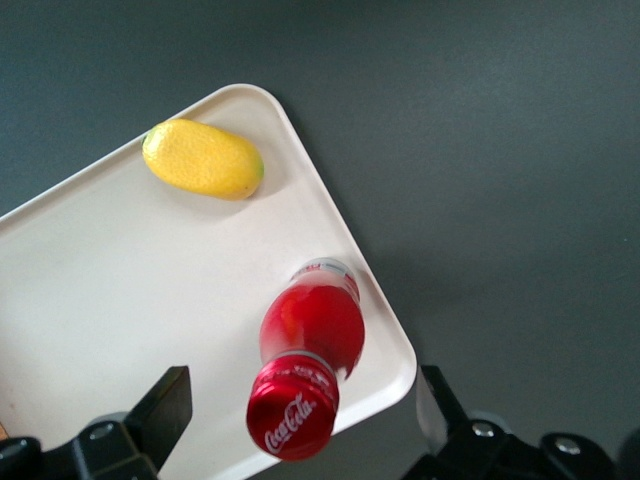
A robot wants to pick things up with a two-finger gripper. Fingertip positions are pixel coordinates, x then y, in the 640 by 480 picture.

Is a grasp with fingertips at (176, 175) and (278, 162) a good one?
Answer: No

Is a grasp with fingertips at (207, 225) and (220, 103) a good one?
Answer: Yes

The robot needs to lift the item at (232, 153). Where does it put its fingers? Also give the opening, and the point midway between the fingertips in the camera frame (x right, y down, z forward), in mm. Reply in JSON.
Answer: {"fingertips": [[199, 209], [223, 118]], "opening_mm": 69, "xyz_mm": [-83, -56, 282]}

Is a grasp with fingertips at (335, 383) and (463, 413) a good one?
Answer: No

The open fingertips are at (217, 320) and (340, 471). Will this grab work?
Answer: Yes

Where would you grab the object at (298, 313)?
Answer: [[237, 344], [366, 369]]

